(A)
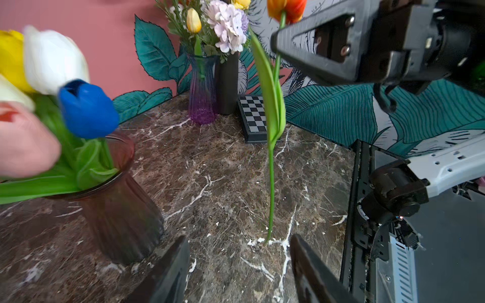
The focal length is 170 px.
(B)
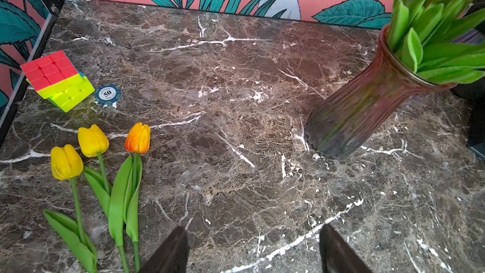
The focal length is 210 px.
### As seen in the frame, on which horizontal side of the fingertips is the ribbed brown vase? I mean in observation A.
Left

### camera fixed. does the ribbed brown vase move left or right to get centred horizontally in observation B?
Left

